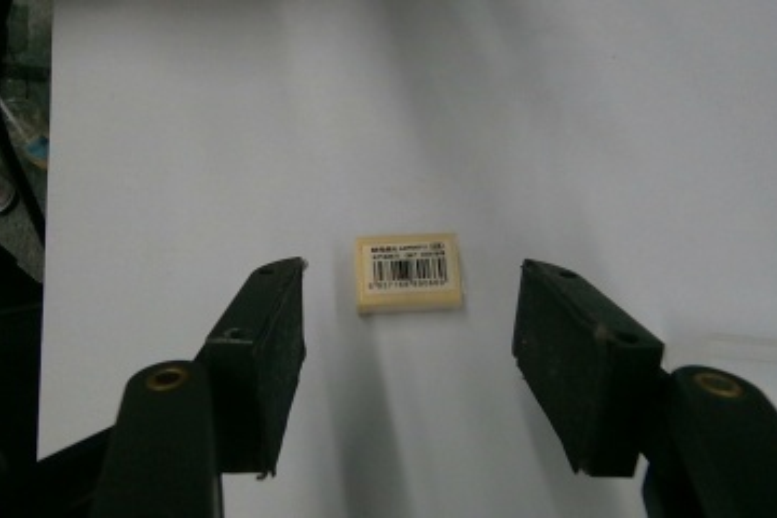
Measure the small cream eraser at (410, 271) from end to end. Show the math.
True span ≈ 3.1 cm
Opposite edges: (358, 274), (459, 270)
Span in the image = √((459 - 358)² + (274 - 270)²) = 101 px
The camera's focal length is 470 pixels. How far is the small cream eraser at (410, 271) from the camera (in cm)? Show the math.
Depth = focal length × true span / span in the image = 470 × 3.1 / 101 = 14.4 cm
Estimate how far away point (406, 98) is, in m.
0.182
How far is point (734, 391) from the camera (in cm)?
6.5
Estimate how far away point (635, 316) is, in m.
0.152
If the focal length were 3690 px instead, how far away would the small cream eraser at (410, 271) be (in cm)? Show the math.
Depth = focal length × true span / span in the image = 3690 × 3.1 / 101 = 113.3 cm
